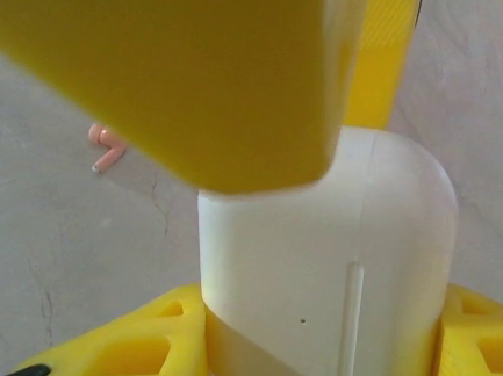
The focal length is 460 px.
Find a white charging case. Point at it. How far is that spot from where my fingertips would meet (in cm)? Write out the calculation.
Where the fingertips would meet: pixel (321, 316), depth ≈ 9.3 cm
White charging case: pixel (325, 275), depth ≈ 6.8 cm
Ahead = object depth - fingertip depth = 6.8 - 9.3 = -2.5 cm
Right of the fingertips ≈ 0.0 cm
Down from the fingertips ≈ -1.6 cm
Distance = √(ahead² + right² + down²) = √((-2.5)² + 0.0² + (-1.6)²) = 3.0 cm
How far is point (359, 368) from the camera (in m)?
0.07
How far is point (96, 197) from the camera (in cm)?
26.0
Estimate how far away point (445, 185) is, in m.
0.07
